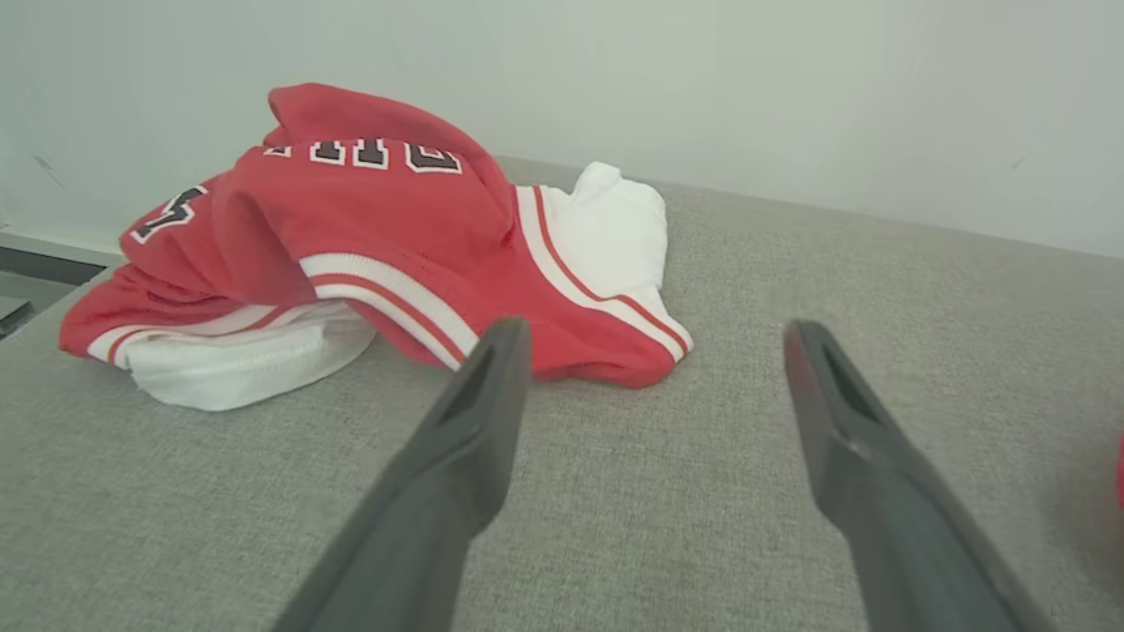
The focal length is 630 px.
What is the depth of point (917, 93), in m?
0.546
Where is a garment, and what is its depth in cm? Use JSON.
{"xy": [363, 231], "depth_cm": 22.0}
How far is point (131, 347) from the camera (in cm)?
21.7
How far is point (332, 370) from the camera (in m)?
0.244
